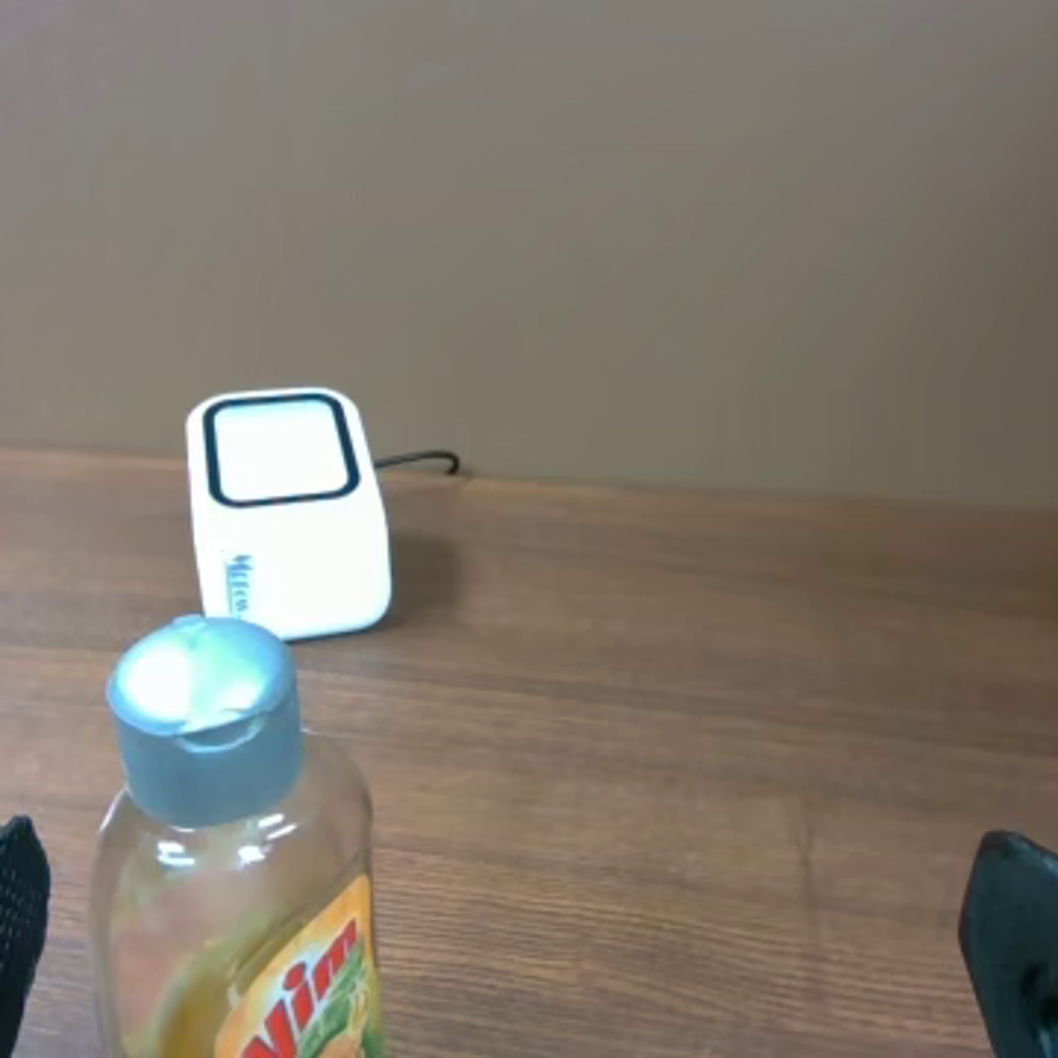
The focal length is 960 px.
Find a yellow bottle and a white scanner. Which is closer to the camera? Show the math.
Yellow bottle: pixel (230, 886), depth ≈ 16.2 cm
White scanner: pixel (283, 474), depth ≈ 46.9 cm
Comparison: 16.2 < 46.9
Closer: yellow bottle
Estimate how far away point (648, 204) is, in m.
0.543
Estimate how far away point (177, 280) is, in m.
0.606
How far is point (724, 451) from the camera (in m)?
0.604
